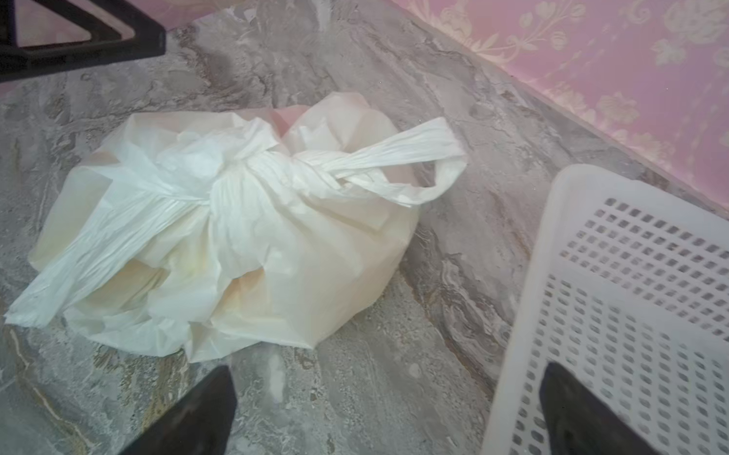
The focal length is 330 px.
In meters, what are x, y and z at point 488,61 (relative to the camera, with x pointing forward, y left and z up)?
(0.495, -0.201, 0.251)

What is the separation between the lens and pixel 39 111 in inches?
15.55

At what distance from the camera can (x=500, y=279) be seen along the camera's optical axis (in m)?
0.33

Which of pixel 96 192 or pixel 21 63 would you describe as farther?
pixel 96 192

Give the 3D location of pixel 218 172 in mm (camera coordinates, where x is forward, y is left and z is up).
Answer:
(191, 82, 30)

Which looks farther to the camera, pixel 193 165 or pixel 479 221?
pixel 479 221

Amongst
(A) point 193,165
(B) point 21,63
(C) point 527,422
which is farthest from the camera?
(C) point 527,422

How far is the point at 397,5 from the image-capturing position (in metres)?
0.58

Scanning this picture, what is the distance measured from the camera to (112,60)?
0.565 feet

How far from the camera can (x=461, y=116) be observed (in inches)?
17.07

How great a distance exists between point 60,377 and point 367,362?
0.23 meters

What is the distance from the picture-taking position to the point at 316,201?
0.670 feet

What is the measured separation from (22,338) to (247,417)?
192mm

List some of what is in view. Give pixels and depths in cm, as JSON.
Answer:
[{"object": "knot", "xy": [263, 168], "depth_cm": 19.3}]

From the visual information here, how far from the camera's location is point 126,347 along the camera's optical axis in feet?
0.89

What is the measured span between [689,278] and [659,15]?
280 mm

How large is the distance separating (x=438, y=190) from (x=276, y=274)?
11.1 cm

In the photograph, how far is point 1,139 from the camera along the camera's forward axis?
1.230 feet
